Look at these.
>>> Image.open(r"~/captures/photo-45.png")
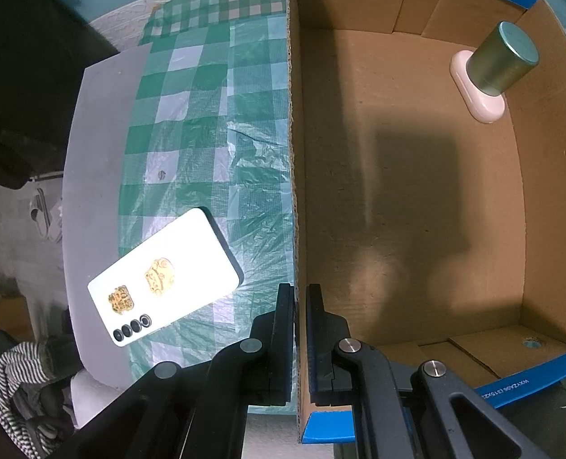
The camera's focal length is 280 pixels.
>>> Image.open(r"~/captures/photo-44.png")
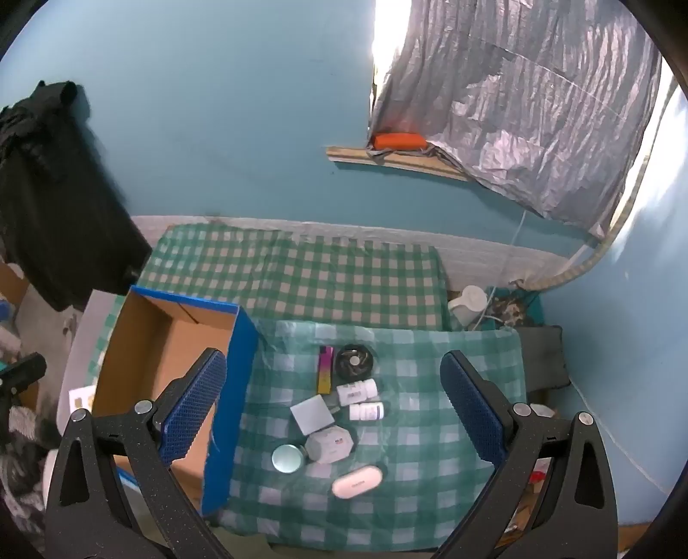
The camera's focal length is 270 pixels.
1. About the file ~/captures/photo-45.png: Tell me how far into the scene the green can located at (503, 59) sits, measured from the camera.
That's 4.9 inches.
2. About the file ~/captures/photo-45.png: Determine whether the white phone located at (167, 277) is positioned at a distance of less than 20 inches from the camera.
yep
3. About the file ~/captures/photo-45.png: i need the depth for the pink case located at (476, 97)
I'd estimate 7.0 inches.
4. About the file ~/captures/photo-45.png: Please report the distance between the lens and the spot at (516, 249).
The camera is 7.5 inches from the spot at (516, 249).
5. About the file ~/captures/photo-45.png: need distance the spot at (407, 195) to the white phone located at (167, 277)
I get 8.3 inches.
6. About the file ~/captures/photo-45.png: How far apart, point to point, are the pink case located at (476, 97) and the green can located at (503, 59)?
It comes to 2.1 inches.
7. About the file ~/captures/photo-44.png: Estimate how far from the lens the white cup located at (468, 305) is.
37.6 inches, roughly.
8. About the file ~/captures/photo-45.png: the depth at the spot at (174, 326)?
About 8.8 inches from the camera.
